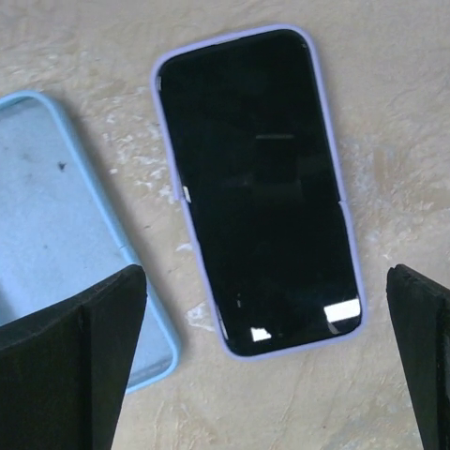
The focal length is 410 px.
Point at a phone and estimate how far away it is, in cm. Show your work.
Location: (239, 98)
Opposite edges: (226, 35), (294, 349)
Apparent size = √((294 - 226)² + (349 - 35)²) = 321 px
Physical size ≈ 15.0 cm
Distance from the camera = focal length · physical size / apparent size = 410 · 15.0 / 321 = 19.2 cm
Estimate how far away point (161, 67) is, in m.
0.18
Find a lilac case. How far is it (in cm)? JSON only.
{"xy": [232, 37], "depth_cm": 17.8}
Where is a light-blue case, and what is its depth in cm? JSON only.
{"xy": [2, 180], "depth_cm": 19.2}
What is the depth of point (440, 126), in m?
0.20
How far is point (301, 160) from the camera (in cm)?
18.8
